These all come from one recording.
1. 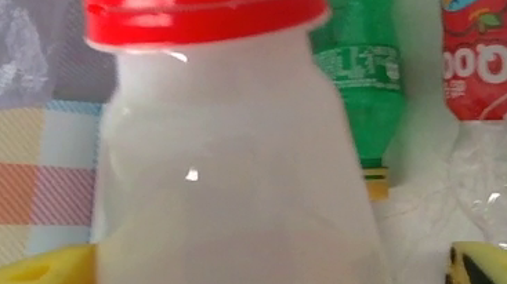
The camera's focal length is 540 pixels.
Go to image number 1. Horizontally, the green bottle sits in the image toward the right.
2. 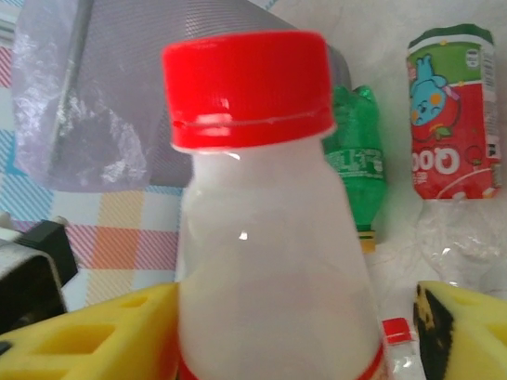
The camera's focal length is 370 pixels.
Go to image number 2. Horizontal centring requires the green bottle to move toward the left.
